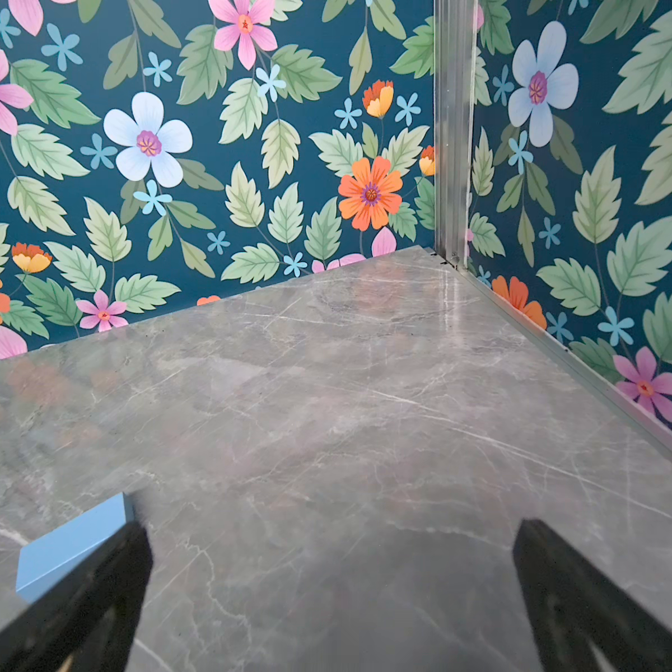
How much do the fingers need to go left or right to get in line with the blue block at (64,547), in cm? 15.5 to the left
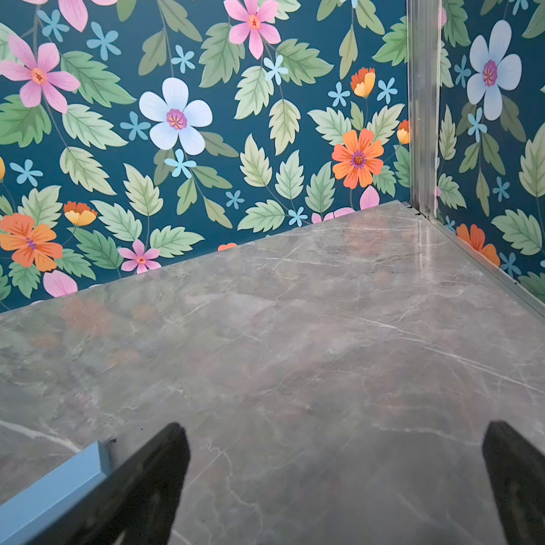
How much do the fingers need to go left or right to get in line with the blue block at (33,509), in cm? 19.3 to the left
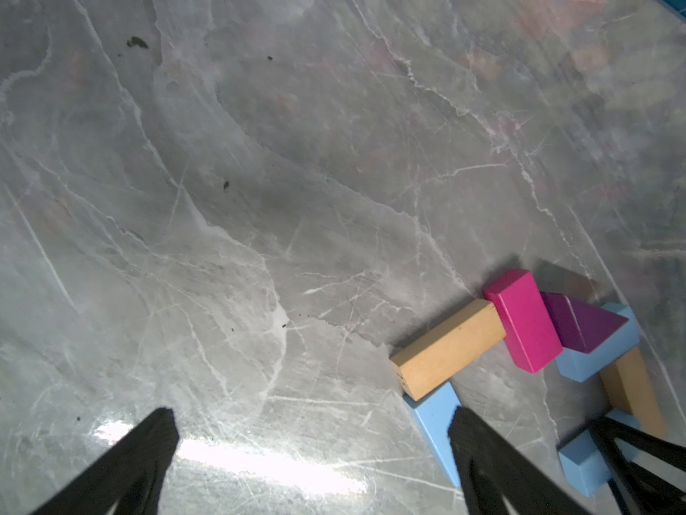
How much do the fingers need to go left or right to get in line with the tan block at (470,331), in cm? 9.6 to the right
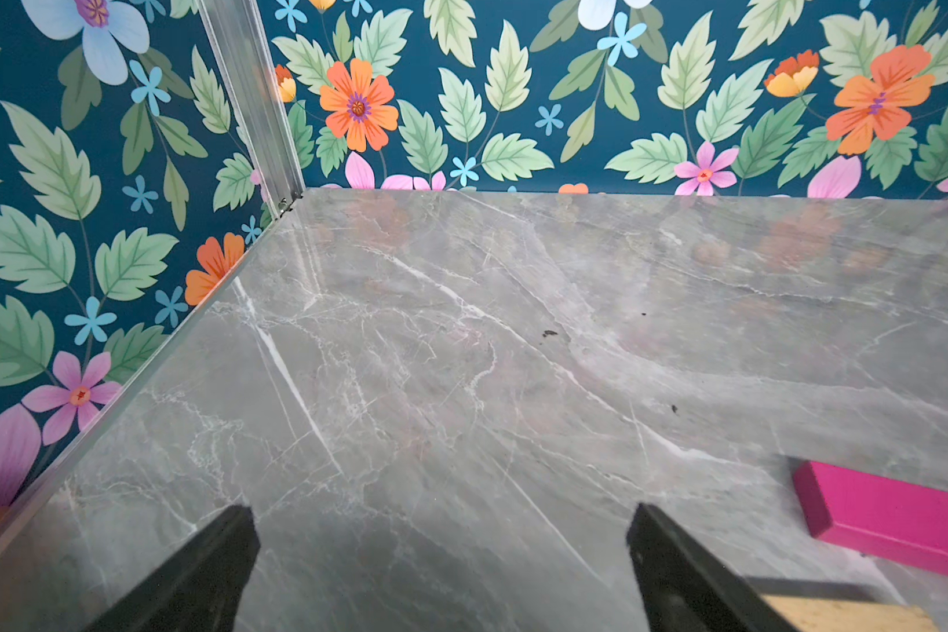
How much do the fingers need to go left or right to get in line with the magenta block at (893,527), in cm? 17.8 to the right
